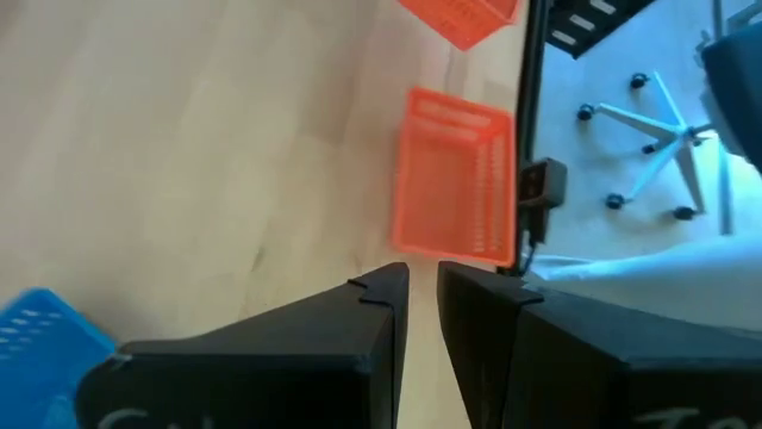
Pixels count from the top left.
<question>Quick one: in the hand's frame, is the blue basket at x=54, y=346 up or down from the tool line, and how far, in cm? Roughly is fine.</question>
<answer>Down by 12 cm.</answer>
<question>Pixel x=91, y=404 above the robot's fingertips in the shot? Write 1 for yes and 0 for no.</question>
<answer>0.</answer>
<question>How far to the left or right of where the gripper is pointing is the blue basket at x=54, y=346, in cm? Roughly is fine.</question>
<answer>Left by 25 cm.</answer>
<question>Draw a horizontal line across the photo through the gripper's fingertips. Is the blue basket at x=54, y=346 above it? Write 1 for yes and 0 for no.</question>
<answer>0.</answer>
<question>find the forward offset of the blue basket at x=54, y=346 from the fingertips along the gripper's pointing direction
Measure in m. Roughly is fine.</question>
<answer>Roughly 0.13 m.</answer>
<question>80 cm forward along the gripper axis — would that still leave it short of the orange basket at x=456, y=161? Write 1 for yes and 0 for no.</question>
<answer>0</answer>
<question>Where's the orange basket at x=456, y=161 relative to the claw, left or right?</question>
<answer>Right.</answer>
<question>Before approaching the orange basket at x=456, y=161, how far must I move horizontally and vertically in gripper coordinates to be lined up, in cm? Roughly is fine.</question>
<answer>Right by 7 cm / down by 3 cm.</answer>
